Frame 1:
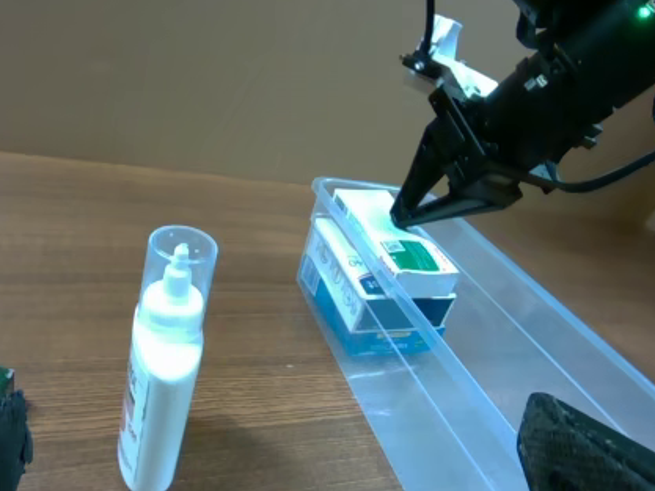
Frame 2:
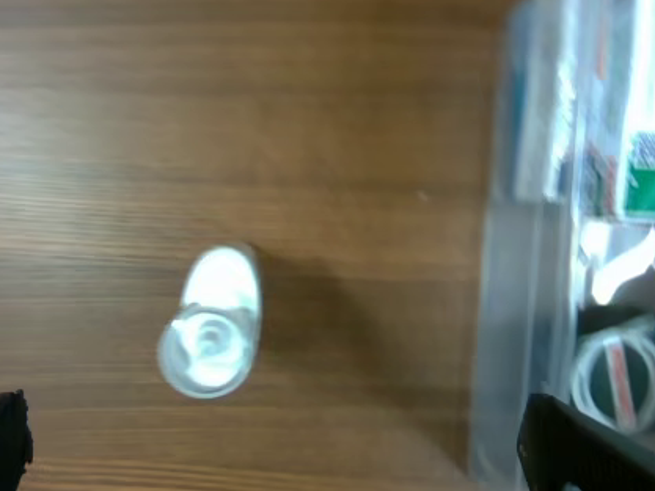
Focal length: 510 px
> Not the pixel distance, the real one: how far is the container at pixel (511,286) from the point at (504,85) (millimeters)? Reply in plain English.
The actual distance between the container at pixel (511,286) and the point at (504,85) is close to 121 millimetres.
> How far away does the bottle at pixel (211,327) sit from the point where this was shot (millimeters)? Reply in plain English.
The estimated depth of the bottle at pixel (211,327) from the camera is 166 millimetres.
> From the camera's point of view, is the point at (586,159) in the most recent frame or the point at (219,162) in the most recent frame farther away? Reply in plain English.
Depth comparison of the point at (219,162) in the most recent frame and the point at (586,159) in the most recent frame: the farther is the point at (219,162) in the most recent frame.
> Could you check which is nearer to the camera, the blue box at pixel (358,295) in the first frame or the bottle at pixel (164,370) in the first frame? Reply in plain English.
Between the bottle at pixel (164,370) in the first frame and the blue box at pixel (358,295) in the first frame, the nearer to the camera turns out to be the bottle.
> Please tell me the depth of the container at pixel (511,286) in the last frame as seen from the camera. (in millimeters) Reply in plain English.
The distance between the camera and the container at pixel (511,286) in the last frame comes out to 319 millimetres.
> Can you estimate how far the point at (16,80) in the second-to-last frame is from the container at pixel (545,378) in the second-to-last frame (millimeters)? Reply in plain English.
The vector from the container at pixel (545,378) in the second-to-last frame to the point at (16,80) in the second-to-last frame has a length of 549 millimetres.
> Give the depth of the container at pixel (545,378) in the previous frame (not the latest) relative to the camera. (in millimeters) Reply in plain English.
The container at pixel (545,378) in the previous frame (not the latest) has a depth from the camera of 374 millimetres.
